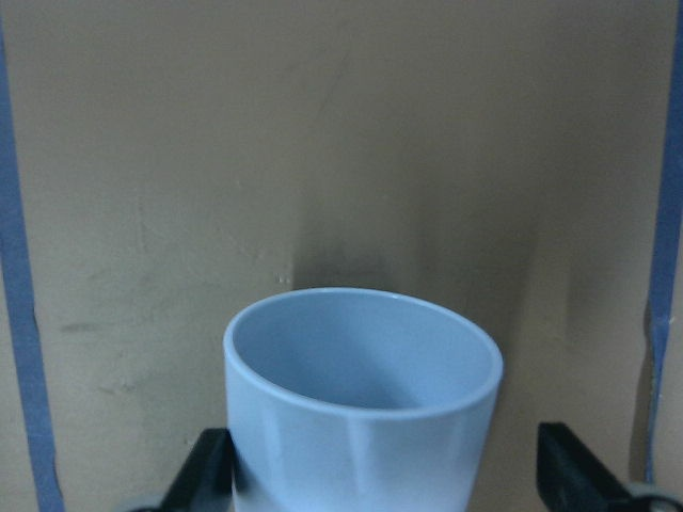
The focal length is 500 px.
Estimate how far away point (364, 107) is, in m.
0.171
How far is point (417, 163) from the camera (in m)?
0.176
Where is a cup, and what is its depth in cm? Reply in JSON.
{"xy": [361, 389], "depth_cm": 17.8}
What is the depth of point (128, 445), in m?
0.191
